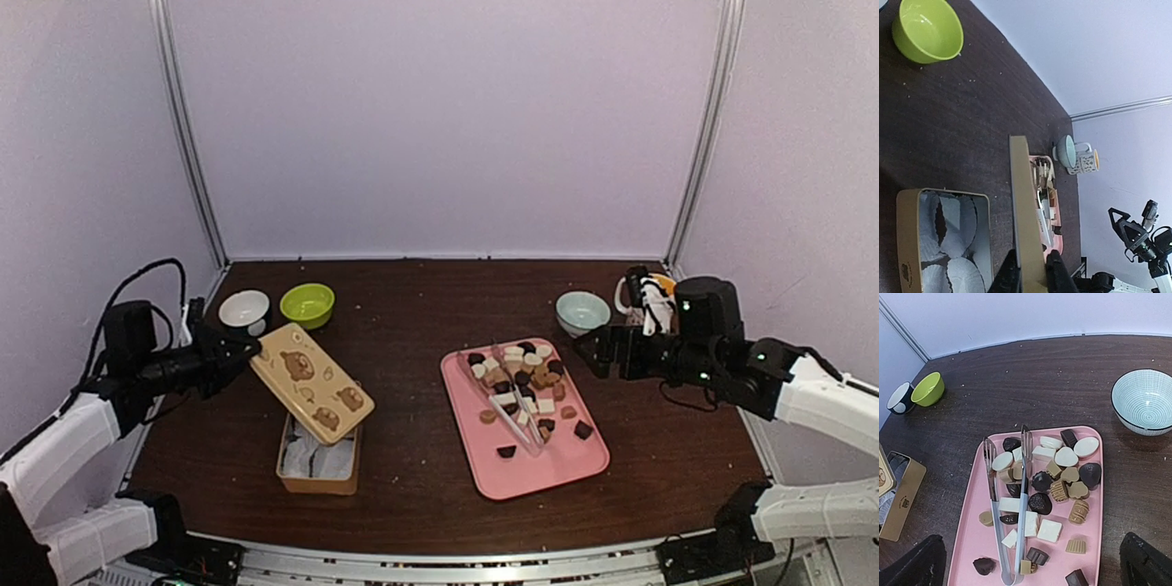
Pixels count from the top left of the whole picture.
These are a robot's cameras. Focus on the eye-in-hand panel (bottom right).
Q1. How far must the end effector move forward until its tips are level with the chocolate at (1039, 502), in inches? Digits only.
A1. 6.0

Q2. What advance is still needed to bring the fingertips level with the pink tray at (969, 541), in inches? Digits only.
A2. 5.6

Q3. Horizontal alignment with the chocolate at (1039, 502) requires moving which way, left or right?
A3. right

